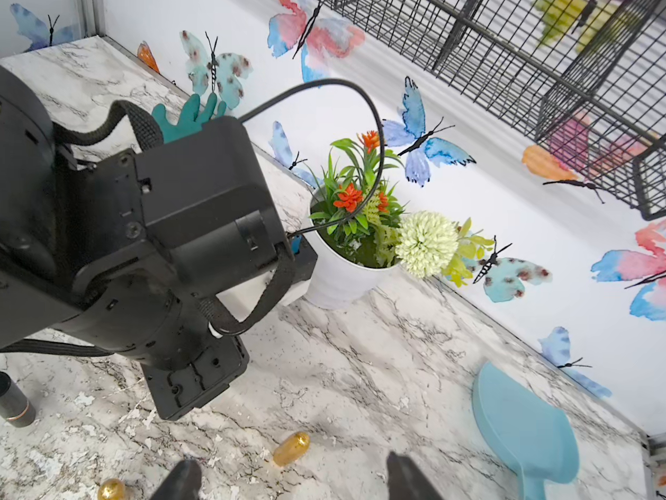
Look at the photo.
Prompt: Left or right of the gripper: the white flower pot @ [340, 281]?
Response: right

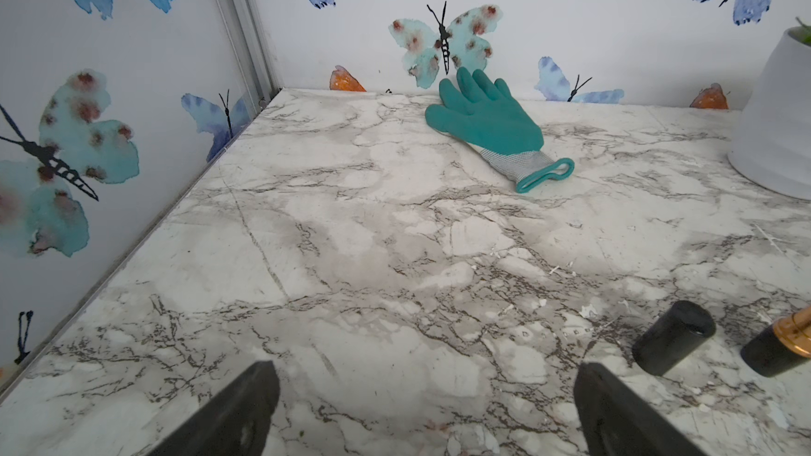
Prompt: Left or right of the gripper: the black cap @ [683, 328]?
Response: right

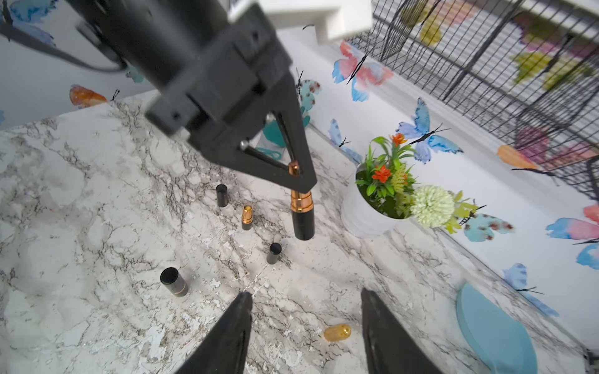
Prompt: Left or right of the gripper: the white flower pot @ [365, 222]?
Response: right

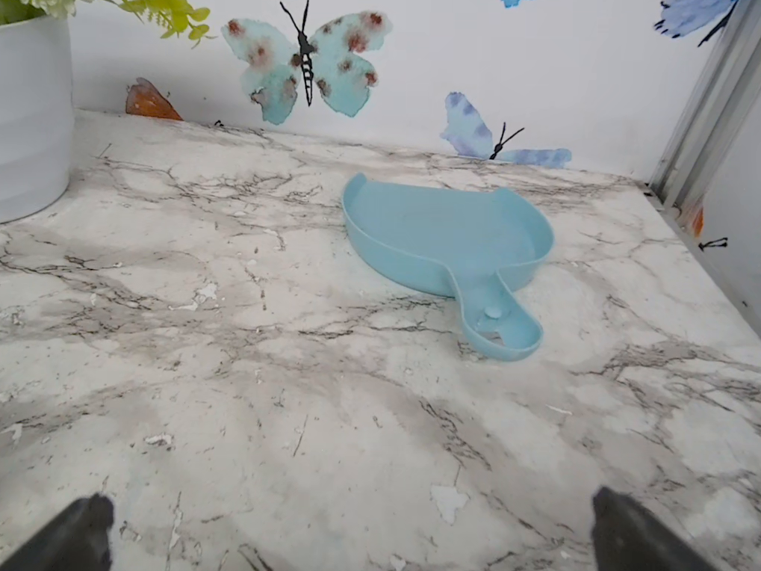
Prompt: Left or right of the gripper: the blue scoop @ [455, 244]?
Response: right

